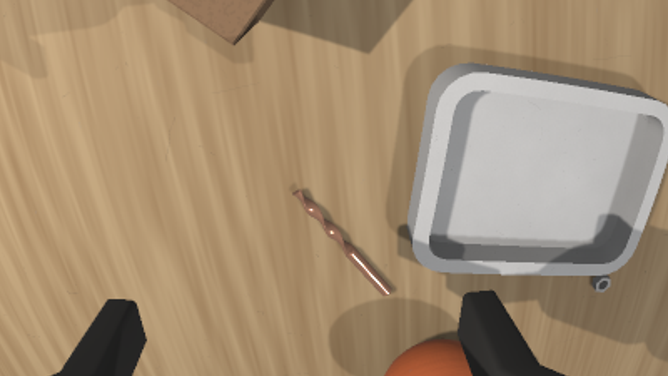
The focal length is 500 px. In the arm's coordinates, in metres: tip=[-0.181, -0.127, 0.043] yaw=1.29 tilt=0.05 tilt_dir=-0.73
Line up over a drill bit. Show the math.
Drill bit: pixel (344, 244)
Spot straight below the gripper: (310, 150)
Error right in the image ~ 0.014 m
Error up in the image ~ -0.046 m
Image right, in the arm's axes = (cos(yaw), sin(yaw)) = (cos(1.29), sin(1.29)) = (0.277, 0.961)
Image up, in the arm's axes = (-sin(yaw), cos(yaw)) = (-0.961, 0.277)
Move = error right * image right + error up * image up = 0.014 * (0.277, 0.961) + (-0.046) * (-0.961, 0.277) = (0.048, 0.001) m
Target = tip + move = (-0.181, -0.127) + (0.048, 0.001) = (-0.133, -0.126) m
Length of the move = sqrt(0.048**2 + 0.001**2) = 0.048 m
Lined up before the move (within 0.02 m)? 0.048 >= 0.02, so no
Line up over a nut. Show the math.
Nut: pixel (603, 283)
Spot straight below the gripper: (310, 150)
Error right in the image ~ 0.164 m
Error up in the image ~ -0.083 m
Image right, in the arm's axes = (cos(yaw), sin(yaw)) = (cos(1.29), sin(1.29)) = (0.277, 0.961)
Image up, in the arm's axes = (-sin(yaw), cos(yaw)) = (-0.961, 0.277)
Move = error right * image right + error up * image up = 0.164 * (0.277, 0.961) + (-0.083) * (-0.961, 0.277) = (0.125, 0.135) m
Target = tip + move = (-0.181, -0.127) + (0.125, 0.135) = (-0.056, 0.008) m
Length of the move = sqrt(0.125**2 + 0.135**2) = 0.184 m
Lined up before the move (within 0.02 m)? 0.184 >= 0.02, so no
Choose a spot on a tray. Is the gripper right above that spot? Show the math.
Tray: pixel (535, 172)
Spot straight below the gripper: (310, 150)
Error right in the image ~ 0.104 m
Error up in the image ~ -0.012 m
Image right, in the arm's axes = (cos(yaw), sin(yaw)) = (cos(1.29), sin(1.29)) = (0.277, 0.961)
Image up, in the arm's axes = (-sin(yaw), cos(yaw)) = (-0.961, 0.277)
Move = error right * image right + error up * image up = 0.104 * (0.277, 0.961) + (-0.012) * (-0.961, 0.277) = (0.040, 0.097) m
Target = tip + move = (-0.181, -0.127) + (0.040, 0.097) = (-0.141, -0.030) m
Length of the move = sqrt(0.040**2 + 0.097**2) = 0.105 m
Lined up (within 0.02 m)? 0.105 >= 0.02, so no
